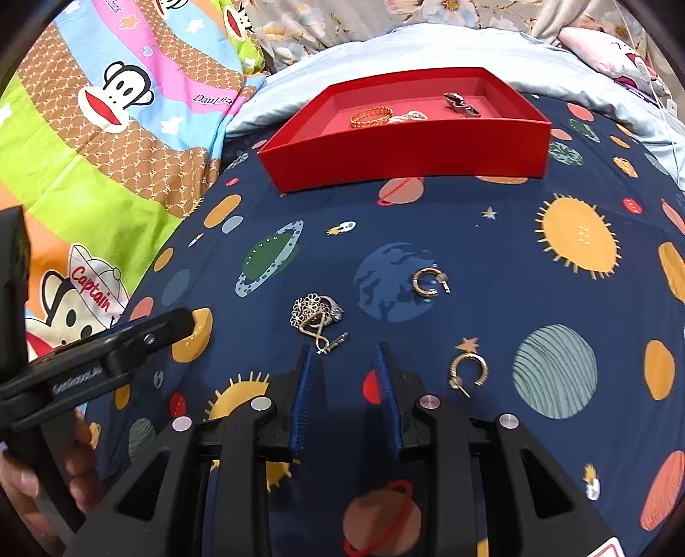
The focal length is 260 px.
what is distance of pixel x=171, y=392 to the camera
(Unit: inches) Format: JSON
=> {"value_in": 6.0}
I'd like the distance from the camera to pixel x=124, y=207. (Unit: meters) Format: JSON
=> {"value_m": 0.307}
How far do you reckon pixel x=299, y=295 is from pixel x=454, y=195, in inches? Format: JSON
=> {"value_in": 5.2}
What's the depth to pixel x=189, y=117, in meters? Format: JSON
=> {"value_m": 0.427}
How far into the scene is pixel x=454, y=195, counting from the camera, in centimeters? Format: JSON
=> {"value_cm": 17.4}
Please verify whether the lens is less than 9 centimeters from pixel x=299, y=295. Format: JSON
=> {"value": false}
